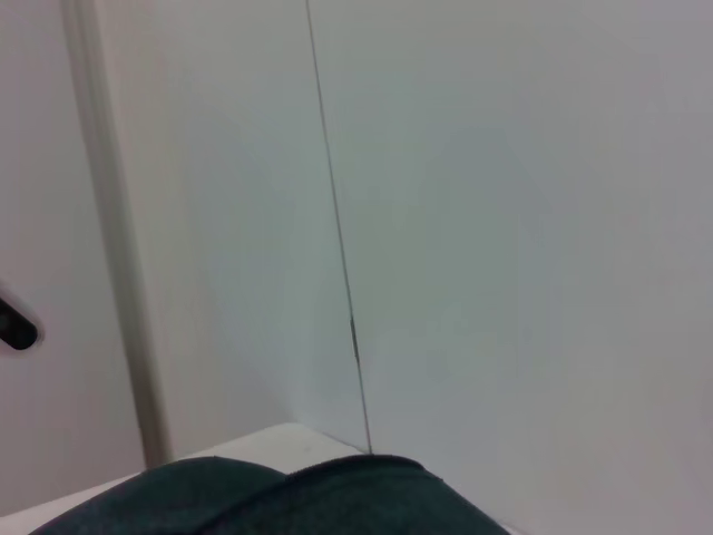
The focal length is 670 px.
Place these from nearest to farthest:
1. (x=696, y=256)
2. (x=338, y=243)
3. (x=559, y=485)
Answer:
1. (x=696, y=256)
2. (x=559, y=485)
3. (x=338, y=243)

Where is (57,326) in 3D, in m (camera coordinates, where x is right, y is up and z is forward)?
(-0.560, -0.103, 1.244)

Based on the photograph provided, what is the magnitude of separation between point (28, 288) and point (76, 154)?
25.4cm

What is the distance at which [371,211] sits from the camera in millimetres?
566

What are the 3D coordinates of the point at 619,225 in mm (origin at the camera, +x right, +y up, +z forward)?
(143, 24, 379)

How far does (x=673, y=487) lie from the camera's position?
39.2 cm

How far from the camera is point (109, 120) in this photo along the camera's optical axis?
113.5cm

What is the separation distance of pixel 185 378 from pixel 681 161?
90.9cm

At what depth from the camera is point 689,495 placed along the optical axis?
385 mm

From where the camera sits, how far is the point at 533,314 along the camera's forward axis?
445mm

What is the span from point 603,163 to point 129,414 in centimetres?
116.0

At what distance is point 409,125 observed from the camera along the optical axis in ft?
1.649

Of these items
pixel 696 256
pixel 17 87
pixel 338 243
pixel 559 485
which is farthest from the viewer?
pixel 17 87

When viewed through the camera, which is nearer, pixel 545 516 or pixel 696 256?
pixel 696 256

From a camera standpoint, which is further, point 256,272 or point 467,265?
point 256,272

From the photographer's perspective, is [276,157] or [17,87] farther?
[17,87]

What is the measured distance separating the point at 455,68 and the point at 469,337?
0.191 meters

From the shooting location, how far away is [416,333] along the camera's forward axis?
0.553 metres

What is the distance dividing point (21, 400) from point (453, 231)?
1.067 meters

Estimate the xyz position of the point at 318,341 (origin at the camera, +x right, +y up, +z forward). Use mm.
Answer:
(-47, -74, 694)

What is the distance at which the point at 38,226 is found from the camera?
3.967ft

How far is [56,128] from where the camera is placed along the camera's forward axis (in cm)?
120.1

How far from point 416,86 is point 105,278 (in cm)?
94.3
